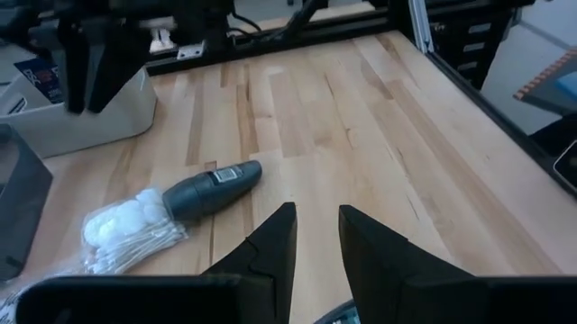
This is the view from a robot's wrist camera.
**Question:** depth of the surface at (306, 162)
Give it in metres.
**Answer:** about 0.363 metres

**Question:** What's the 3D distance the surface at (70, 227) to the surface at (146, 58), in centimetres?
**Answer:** about 22.0 centimetres

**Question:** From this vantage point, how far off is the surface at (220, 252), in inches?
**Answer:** about 11.5 inches

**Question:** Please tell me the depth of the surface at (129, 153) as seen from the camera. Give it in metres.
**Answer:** about 0.418 metres

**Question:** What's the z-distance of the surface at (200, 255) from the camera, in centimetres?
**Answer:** about 29.2 centimetres

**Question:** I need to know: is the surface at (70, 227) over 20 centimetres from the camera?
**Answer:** yes

